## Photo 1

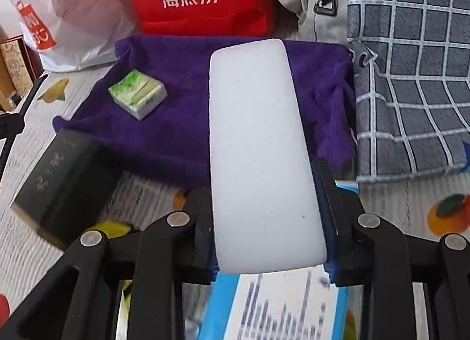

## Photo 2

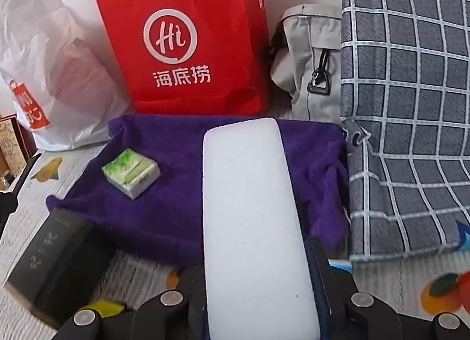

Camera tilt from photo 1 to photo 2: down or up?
Up.
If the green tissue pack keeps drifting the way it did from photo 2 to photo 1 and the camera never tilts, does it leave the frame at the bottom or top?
Top.
